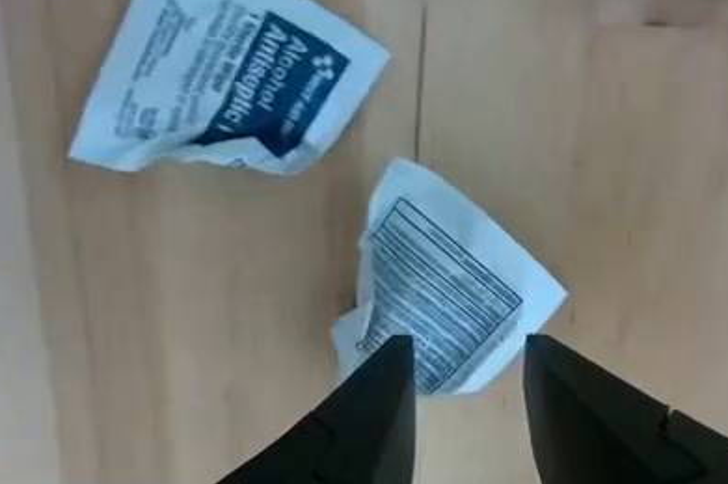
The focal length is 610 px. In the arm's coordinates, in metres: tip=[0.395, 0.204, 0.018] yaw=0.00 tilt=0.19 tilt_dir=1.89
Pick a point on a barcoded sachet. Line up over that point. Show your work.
Barcoded sachet: at (442, 306)
Where the gripper would land: (481, 340)
Error right in the image ≈ -0.008 m
Error up in the image ≈ 0.007 m
Image right, in the arm's axes = (cos(yaw), sin(yaw)) = (cos(0.00), sin(0.00)) = (1.000, 0.000)
Image up, in the arm's axes = (-sin(yaw), cos(yaw)) = (0.000, 1.000)
Move = error right × image right + error up × image up = -0.008 × (1.000, 0.000) + 0.007 × (0.000, 1.000) = (-0.008, 0.007) m
Target = tip + move = (0.395, 0.204) + (-0.008, 0.007) = (0.387, 0.211) m
Distance to move = √((-0.008)² + 0.007²) = 0.011 m
Lined up before moving (within 0.02 m)? 0.011 < 0.02, so yes
